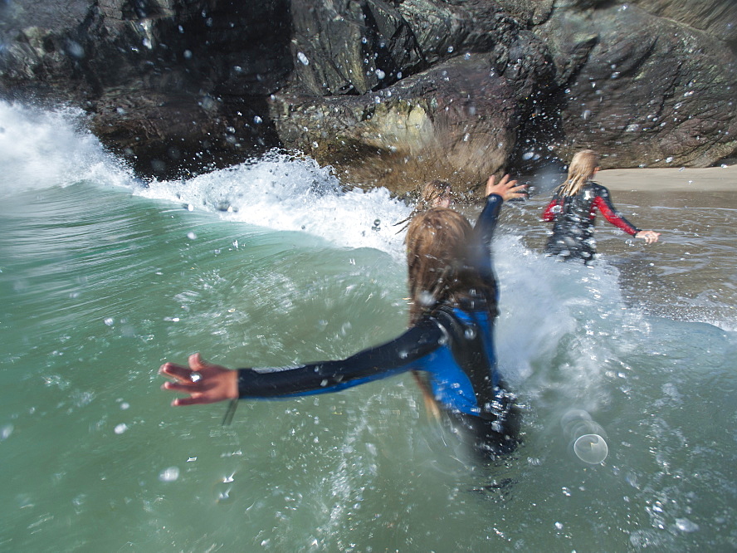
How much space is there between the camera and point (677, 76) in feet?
21.1

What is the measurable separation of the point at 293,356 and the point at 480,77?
5666mm

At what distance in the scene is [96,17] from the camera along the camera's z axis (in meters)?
5.88

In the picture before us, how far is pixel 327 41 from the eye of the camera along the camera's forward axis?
21.1 ft

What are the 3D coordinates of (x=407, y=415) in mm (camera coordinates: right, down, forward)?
(193, 691, 2032)

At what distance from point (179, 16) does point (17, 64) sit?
231 centimetres

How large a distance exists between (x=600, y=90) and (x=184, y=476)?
7761 millimetres

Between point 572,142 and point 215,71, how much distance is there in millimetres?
6026

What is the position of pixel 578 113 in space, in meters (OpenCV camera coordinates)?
(3.53, -2.74, 6.83)

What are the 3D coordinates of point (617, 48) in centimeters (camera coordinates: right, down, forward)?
(393, -360, 641)

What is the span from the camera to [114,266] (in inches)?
141

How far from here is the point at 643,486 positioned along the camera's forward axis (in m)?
1.57

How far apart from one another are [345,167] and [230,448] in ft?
17.9

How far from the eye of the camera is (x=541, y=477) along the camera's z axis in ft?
5.48

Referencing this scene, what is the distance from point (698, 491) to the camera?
1.51m

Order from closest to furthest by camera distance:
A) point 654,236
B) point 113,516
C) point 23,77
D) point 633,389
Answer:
point 113,516 < point 633,389 < point 654,236 < point 23,77

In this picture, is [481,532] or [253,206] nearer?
[481,532]

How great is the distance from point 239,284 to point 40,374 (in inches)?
56.2

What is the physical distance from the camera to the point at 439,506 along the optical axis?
1.61 m

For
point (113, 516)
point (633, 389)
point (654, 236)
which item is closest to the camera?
point (113, 516)

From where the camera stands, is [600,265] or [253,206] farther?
[253,206]

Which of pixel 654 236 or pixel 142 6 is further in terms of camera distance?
pixel 142 6

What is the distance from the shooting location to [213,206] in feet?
20.0
